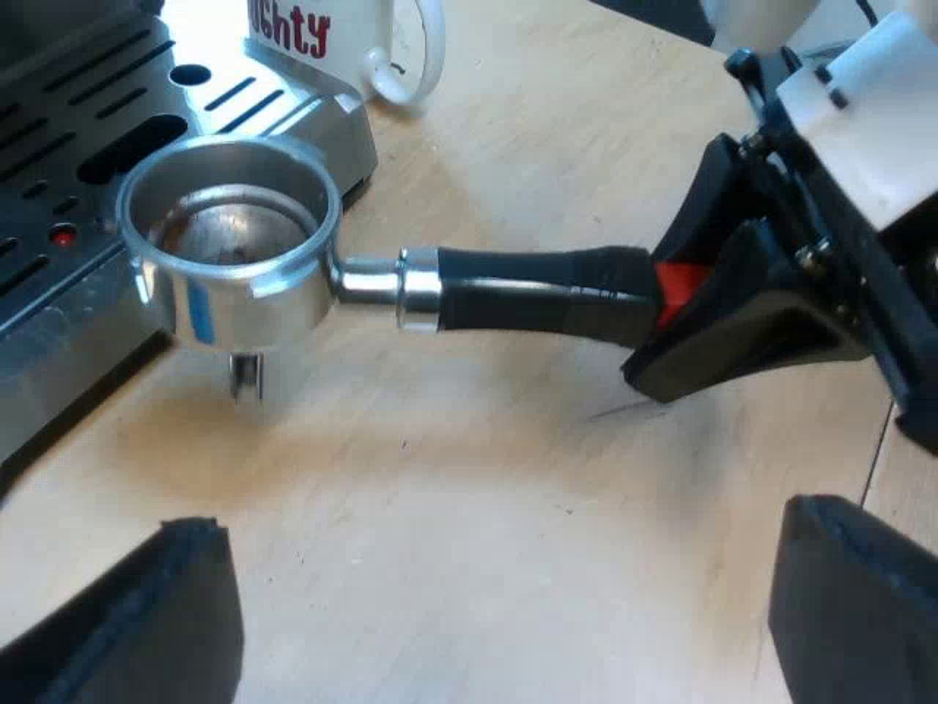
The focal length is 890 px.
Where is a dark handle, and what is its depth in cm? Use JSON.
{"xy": [601, 294], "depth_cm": 27.6}
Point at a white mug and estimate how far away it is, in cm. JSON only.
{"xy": [340, 37], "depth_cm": 47.7}
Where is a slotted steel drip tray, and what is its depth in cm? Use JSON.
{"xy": [109, 101], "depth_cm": 39.6}
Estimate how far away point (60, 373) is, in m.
0.32
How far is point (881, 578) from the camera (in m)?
0.09
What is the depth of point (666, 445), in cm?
38.7
